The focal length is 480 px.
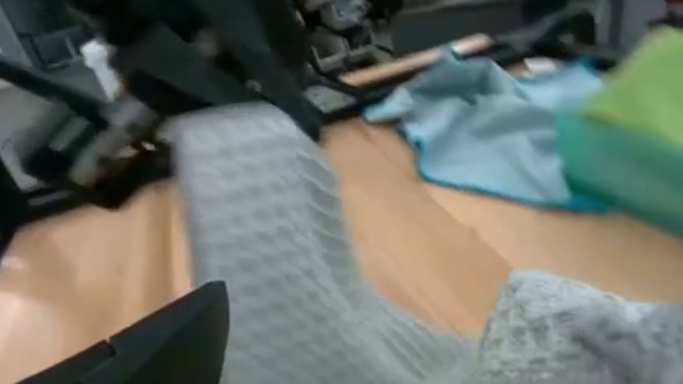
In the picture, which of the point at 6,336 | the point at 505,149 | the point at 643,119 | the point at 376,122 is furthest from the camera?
the point at 376,122

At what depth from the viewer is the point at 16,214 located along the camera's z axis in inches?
20.83

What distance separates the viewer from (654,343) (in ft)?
0.234

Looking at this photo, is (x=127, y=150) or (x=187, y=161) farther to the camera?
(x=127, y=150)

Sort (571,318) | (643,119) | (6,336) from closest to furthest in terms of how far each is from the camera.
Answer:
(571,318), (643,119), (6,336)

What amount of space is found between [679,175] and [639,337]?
0.951ft

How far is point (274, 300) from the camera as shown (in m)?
0.143

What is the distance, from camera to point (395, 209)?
0.419m

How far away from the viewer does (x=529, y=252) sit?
0.339m

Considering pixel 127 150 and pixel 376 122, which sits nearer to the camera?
pixel 127 150

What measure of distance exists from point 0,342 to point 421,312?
0.329 meters

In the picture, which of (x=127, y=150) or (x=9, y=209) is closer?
(x=127, y=150)

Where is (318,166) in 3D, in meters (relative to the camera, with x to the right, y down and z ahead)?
(-0.008, -0.008, 0.162)

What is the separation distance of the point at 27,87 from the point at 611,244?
0.556 metres

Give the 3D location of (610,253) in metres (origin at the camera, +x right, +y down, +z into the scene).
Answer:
(0.180, 0.042, 0.323)

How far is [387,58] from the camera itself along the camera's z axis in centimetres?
235.3

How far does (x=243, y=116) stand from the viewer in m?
0.160

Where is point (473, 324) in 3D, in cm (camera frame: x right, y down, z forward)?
(8.1, 8.1, 29.1)

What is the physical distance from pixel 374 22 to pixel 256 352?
233.3 cm

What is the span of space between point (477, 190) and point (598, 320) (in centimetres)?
34.6

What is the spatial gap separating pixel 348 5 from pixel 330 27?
12.7 centimetres

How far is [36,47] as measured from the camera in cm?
561.1

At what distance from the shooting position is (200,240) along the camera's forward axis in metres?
0.138
